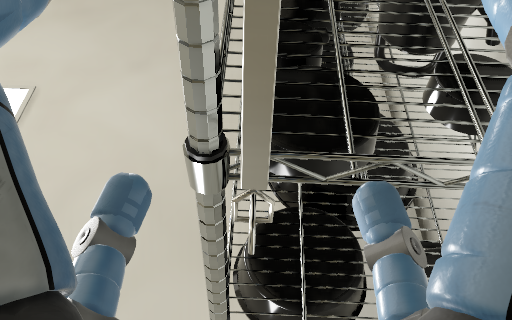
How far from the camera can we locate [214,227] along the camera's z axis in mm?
396

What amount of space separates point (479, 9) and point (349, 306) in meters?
0.481

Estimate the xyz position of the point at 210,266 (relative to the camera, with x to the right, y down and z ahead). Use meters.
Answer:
(-0.043, 0.102, 0.446)

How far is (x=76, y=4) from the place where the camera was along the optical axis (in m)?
2.289

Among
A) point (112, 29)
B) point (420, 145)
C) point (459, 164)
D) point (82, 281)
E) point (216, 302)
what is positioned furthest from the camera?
point (112, 29)

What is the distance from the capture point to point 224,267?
45.5 centimetres

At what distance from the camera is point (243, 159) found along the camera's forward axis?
0.257 meters

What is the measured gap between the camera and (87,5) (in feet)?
7.498

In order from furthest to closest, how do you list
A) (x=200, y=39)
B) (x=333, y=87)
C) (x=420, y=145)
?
(x=420, y=145) → (x=333, y=87) → (x=200, y=39)

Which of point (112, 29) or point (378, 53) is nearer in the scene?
point (378, 53)

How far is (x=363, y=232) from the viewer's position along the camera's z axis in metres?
0.146

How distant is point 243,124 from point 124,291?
1.179 metres

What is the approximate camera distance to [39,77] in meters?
1.908

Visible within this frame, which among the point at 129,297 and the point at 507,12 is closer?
the point at 507,12

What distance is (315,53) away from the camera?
48.5cm

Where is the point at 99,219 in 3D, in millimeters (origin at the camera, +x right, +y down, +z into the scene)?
(-46, 18, 138)

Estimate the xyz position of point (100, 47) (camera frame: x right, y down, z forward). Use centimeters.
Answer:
(-68.5, -49.6, 205.7)

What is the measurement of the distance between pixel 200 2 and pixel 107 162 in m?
1.454

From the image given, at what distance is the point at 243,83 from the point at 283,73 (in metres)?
0.240

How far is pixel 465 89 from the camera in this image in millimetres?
434

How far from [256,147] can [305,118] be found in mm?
172

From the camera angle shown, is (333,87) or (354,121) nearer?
(354,121)

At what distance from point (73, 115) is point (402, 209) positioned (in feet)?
5.863
